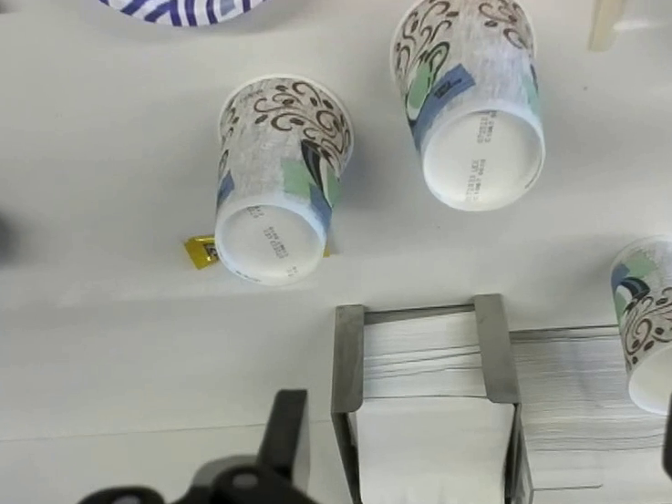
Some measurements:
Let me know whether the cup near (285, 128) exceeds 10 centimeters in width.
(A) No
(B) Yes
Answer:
(A) No
